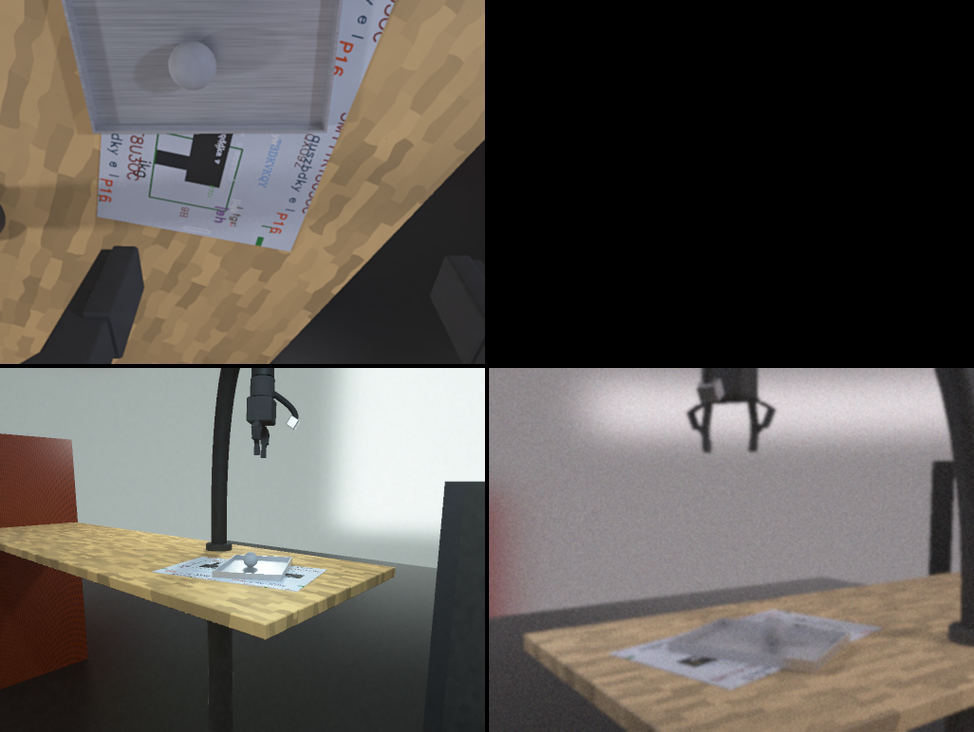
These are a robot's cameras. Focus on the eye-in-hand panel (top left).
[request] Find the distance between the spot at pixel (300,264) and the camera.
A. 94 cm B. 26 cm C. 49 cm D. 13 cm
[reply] C
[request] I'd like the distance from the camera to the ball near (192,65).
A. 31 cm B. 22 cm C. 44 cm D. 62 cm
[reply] A
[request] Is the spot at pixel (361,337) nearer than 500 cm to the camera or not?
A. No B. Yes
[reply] B
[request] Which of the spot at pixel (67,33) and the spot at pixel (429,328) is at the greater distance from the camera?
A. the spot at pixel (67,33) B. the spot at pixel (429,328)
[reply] B
